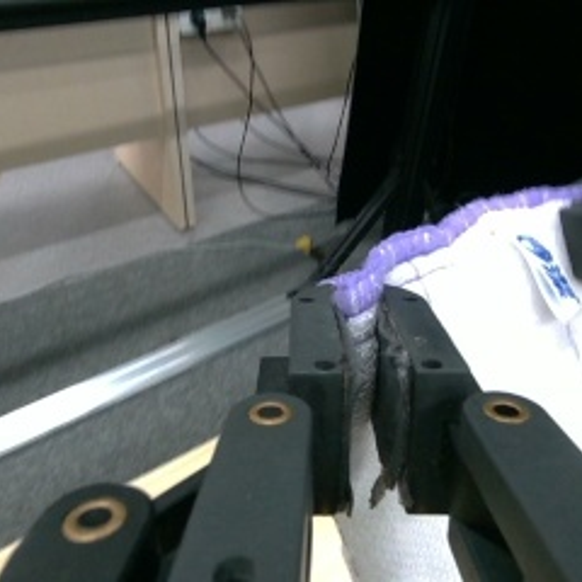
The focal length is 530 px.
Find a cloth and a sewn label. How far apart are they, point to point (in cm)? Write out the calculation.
Cloth: at (575, 345), depth ≈ 13.0 cm
Sewn label: at (561, 297), depth ≈ 13.1 cm
Difference across the image ≈ 1.2 cm
Depth difference = 13.1 − 13.0 = 0.1 cm
Straight-line distance = √(difference across the image² + depth difference²) = √(1.2² + 0.1²) = 1.2 cm
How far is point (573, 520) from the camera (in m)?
0.051
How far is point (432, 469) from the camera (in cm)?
8.0
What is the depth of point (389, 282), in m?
0.124
